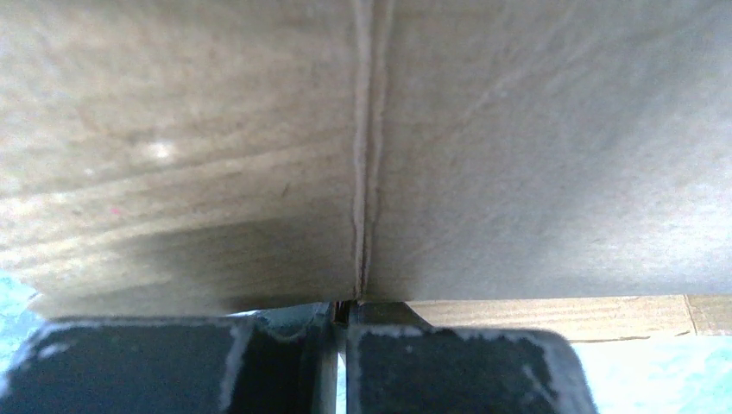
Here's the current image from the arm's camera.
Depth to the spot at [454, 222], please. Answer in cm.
around 7.0 cm
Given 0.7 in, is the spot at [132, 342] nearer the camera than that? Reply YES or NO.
NO
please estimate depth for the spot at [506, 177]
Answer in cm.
around 5.9 cm
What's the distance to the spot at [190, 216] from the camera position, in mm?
around 61 mm
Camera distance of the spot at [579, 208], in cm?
around 6.9 cm
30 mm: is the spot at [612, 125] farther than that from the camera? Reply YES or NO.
YES
